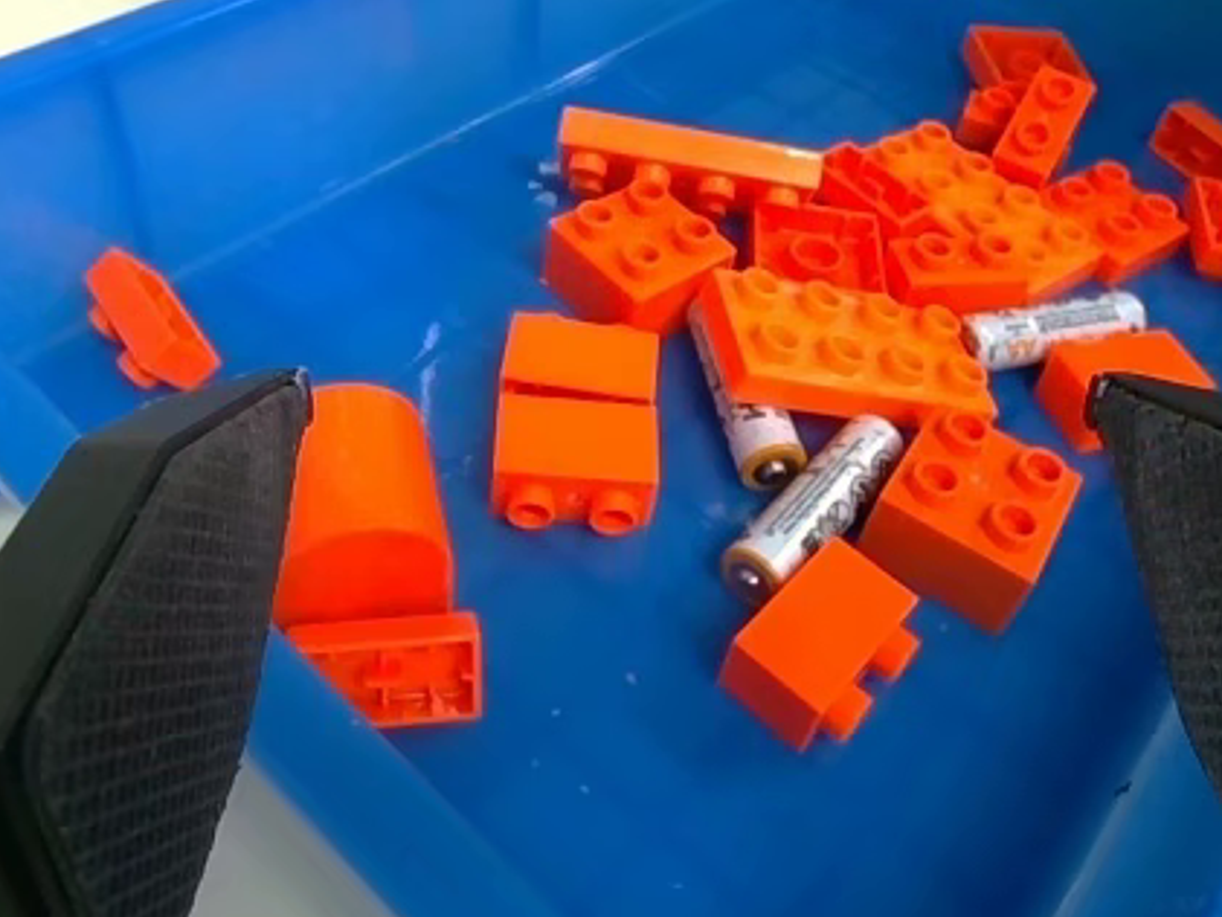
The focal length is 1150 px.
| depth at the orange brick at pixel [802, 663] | 188 mm |
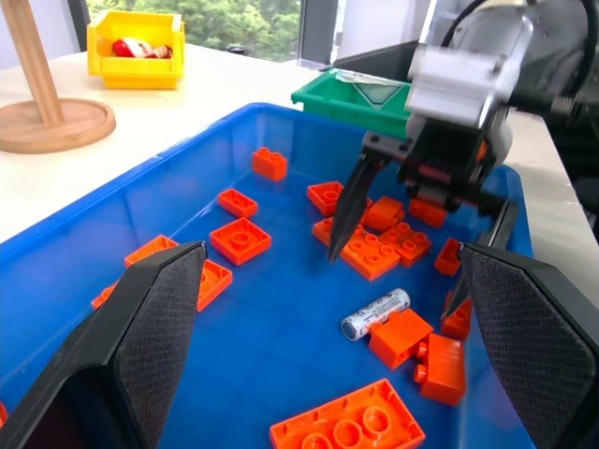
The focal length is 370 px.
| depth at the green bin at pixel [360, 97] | 419 mm |
